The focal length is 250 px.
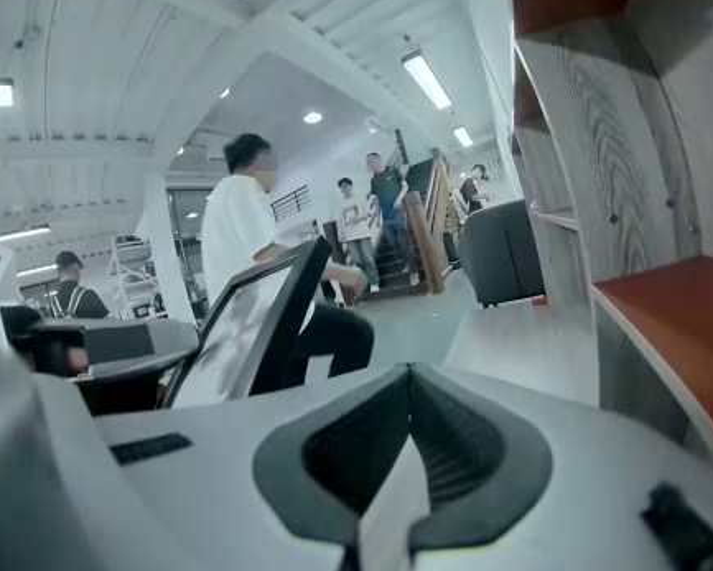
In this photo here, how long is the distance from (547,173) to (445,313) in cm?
199.2

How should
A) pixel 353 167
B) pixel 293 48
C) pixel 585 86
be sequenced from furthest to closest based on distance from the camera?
pixel 353 167, pixel 293 48, pixel 585 86

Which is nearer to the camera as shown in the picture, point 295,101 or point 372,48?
point 372,48

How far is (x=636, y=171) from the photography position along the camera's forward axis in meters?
0.12

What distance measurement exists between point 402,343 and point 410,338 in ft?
0.27

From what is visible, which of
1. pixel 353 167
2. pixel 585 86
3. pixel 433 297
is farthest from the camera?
pixel 353 167

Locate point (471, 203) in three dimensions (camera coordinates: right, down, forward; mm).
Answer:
(1433, -1025, 2778)

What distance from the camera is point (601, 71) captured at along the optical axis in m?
0.11

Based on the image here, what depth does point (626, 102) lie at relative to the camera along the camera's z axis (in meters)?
0.11

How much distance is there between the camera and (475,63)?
1887 millimetres

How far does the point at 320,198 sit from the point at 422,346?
287.6cm

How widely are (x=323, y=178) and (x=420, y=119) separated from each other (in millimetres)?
1834

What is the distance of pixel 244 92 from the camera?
8.227ft

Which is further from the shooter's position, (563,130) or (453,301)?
(453,301)

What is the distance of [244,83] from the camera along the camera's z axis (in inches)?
91.37

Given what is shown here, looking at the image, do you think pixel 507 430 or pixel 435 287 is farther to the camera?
pixel 435 287

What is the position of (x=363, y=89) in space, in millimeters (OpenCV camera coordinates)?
(-21, -2015, 2131)

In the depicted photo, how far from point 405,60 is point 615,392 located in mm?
2418

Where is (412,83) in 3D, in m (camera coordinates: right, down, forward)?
(0.564, -2.395, 2.316)

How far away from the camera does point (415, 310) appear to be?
2.67m

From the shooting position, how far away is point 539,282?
2.722ft

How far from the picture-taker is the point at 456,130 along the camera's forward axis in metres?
3.36

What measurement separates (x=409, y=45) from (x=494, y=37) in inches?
55.85
